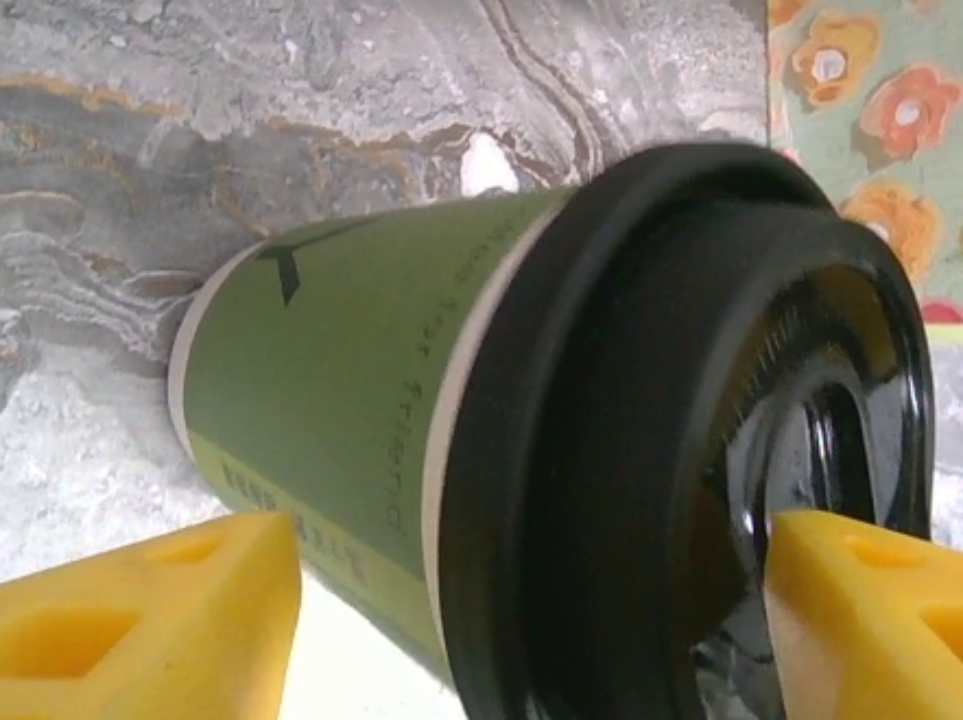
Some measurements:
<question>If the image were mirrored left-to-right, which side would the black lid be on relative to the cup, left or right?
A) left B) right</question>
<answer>A</answer>
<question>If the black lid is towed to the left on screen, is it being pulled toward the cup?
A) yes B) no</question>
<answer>A</answer>
